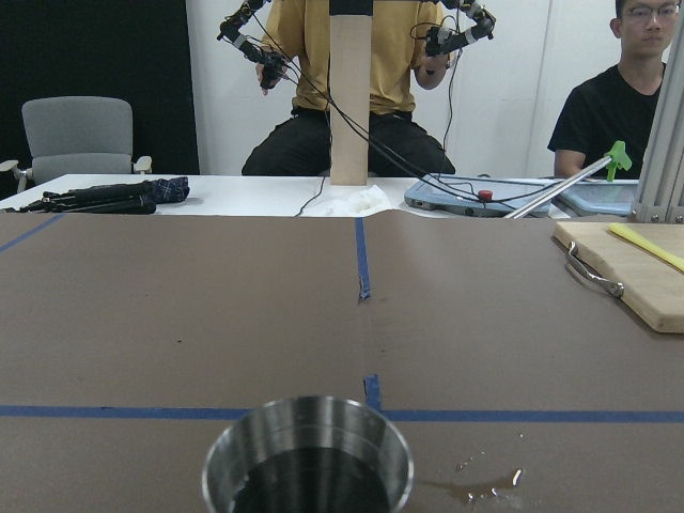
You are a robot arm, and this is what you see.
How far is the spot at (607, 288) from where the picture was taken?
[A] 0.311 metres [B] 0.457 metres
Answer: [B] 0.457 metres
How far away from the viewer does the spot at (642, 77) sit?
[A] 0.606 metres [B] 2.514 metres [C] 1.565 metres [D] 0.974 metres
Answer: [C] 1.565 metres
i need the depth for the spot at (571, 459)
[A] 0.156 metres [B] 0.270 metres
Answer: [B] 0.270 metres
quick check: the spot at (136, 87) or the spot at (656, 233) closer to cam?
[A] the spot at (656, 233) [B] the spot at (136, 87)
Answer: [A] the spot at (656, 233)
Which of the spot at (456, 290) and the spot at (668, 118) is at the greater distance from the camera?
[A] the spot at (668, 118) [B] the spot at (456, 290)
Answer: [A] the spot at (668, 118)
In three-dimensional space, how far apart are the spot at (456, 290) and the spot at (607, 288)?
[A] 0.296 metres [B] 0.137 metres [C] 0.639 metres [D] 1.377 metres
Answer: [B] 0.137 metres
What's the spatial distance between the spot at (642, 77) and the spot at (571, 459)?
[A] 2.534 metres [B] 3.820 metres [C] 5.758 metres [D] 1.681 metres
Answer: [D] 1.681 metres
Roughly how far is the spot at (656, 233) from the spot at (136, 87) in the actual scene?
[A] 1.034 metres [B] 0.497 metres [C] 2.153 metres [D] 0.239 metres
Answer: [C] 2.153 metres
